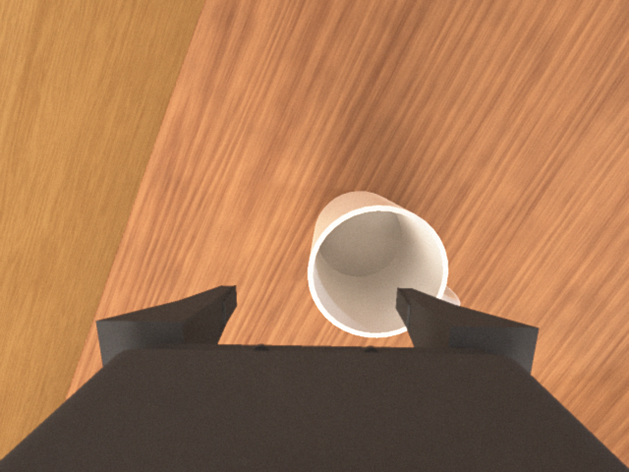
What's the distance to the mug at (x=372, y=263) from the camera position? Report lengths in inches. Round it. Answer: 12 inches
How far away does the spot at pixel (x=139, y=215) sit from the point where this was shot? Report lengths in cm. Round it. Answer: 31 centimeters
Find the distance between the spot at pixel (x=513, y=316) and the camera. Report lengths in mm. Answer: 316 millimeters
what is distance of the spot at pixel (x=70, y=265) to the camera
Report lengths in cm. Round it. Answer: 71 centimeters
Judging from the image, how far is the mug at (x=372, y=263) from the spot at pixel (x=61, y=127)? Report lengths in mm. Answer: 573 millimeters
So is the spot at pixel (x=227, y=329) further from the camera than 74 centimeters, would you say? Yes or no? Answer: no
